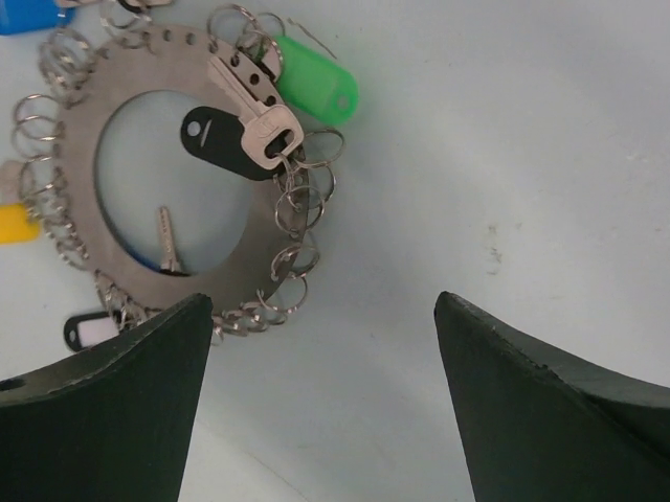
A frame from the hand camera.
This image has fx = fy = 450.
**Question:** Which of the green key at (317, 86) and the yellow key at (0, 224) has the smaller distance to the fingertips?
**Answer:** the green key

